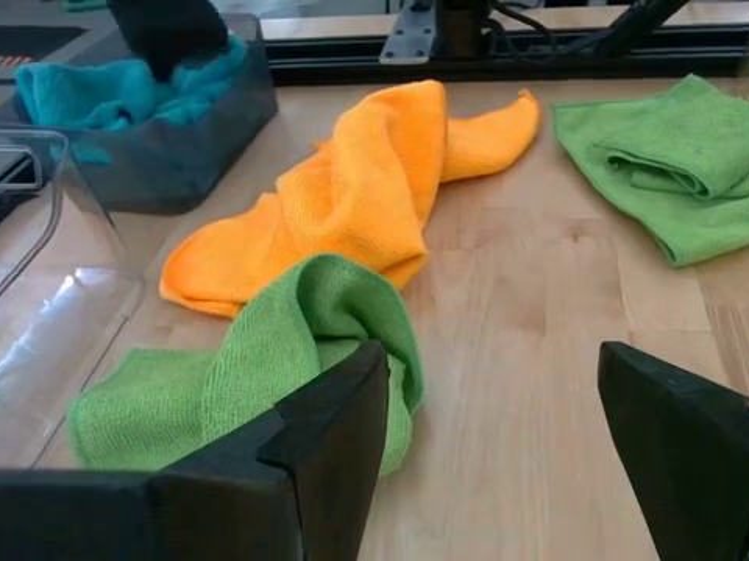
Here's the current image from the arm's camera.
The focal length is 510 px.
the green towel at (256, 382) offset from gripper (L/R): left 96 mm
remaining TCP advance to the green towel at (256, 382): 100 mm
